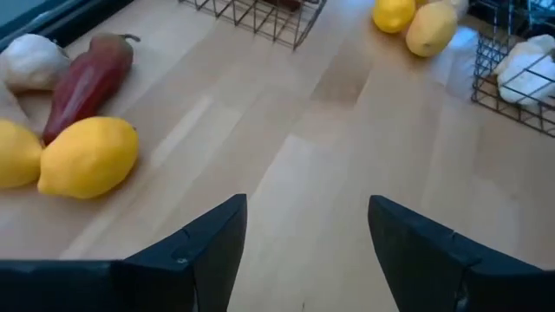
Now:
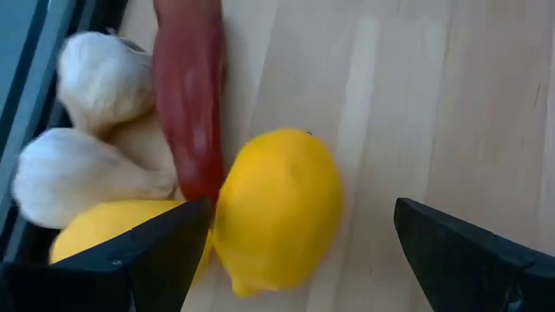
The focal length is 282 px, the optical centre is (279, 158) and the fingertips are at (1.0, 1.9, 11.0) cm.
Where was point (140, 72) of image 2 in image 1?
[61, 67]
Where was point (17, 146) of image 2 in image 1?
out of view
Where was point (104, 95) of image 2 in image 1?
[28, 66]
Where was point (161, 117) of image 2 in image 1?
[56, 91]
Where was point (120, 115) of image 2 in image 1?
[31, 81]
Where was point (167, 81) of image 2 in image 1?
[72, 76]
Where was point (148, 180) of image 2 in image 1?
[25, 122]
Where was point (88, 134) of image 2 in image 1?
[4, 82]
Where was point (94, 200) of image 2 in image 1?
out of view
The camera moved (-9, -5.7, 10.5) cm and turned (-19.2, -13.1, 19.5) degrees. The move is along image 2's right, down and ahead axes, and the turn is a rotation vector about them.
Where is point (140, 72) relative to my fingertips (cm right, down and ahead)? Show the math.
Match in image 1: (61, 67)
Lens distortion: too large to triangulate
Depth ≈ 13.6 cm
Right of the camera = (x - centre x) × depth / focal length = (140 - 279) × 13.6 / 282 = -6.7 cm
Down from the camera = (y - centre y) × depth / focal length = (72 - 158) × 13.6 / 282 = -4.1 cm
Offset = (right, down, depth) - fingertips = (-6.7, -4.1, 13.6) - (1.0, 1.9, 11.0) = (-7.7, -6.0, 2.6) cm
Between the fingers? no
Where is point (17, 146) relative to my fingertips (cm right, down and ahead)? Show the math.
Match in image 1: out of view, so can't triangulate
Depth ≈ 15.3 cm
Right of the camera ≈ -14.4 cm
Down from the camera ≈ -0.7 cm
Offset = (right, down, depth) - fingertips = (-14.4, -0.7, 15.3) - (1.0, 1.9, 11.0) = (-15.4, -2.6, 4.3) cm
Between the fingers? no
